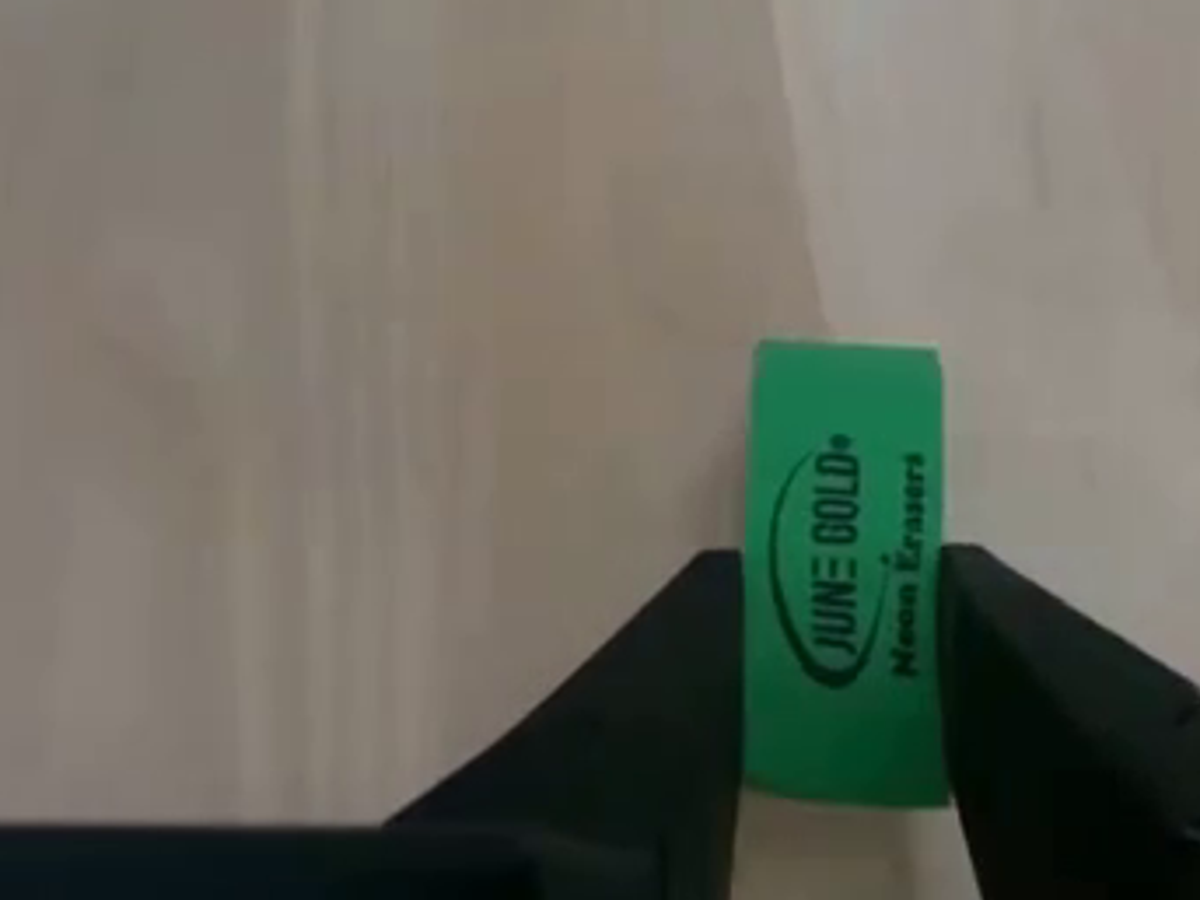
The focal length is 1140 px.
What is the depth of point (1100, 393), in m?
0.142
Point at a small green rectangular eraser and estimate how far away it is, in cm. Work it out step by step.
Position in the image: (848, 572)
Opposite edges: (844, 344), (844, 803)
Size in the image = 803 - 344 = 459 px
True size ≈ 4.5 cm
Depth = focal length · true size / size in the image = 1140 · 4.5 / 459 = 11.2 cm
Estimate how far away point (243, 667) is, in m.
0.122
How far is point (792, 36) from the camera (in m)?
0.167
